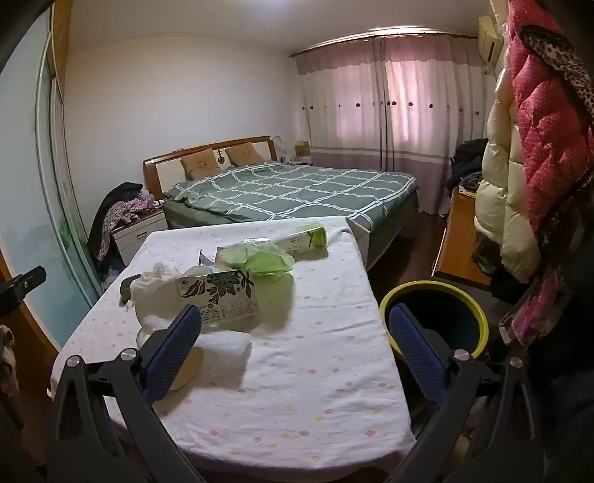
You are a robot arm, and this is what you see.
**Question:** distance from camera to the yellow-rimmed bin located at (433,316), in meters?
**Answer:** 0.44

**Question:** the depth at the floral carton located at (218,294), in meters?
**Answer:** 0.31

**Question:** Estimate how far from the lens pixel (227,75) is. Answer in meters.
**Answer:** 2.43

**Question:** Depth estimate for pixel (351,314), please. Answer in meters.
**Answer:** 0.34

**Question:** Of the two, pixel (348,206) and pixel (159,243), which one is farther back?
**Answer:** pixel (348,206)

